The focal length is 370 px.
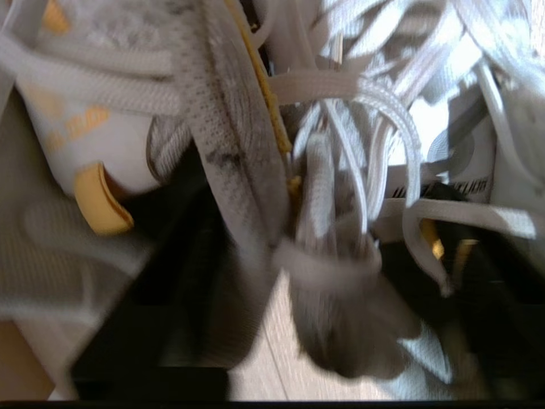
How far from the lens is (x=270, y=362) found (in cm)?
26.9

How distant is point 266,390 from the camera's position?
28.1 centimetres

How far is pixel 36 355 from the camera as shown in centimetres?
28.0

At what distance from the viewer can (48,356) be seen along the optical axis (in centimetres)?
27.8

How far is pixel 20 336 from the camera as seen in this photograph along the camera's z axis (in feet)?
0.90

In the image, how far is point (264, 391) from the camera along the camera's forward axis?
282 mm

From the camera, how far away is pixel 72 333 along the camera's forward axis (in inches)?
10.40
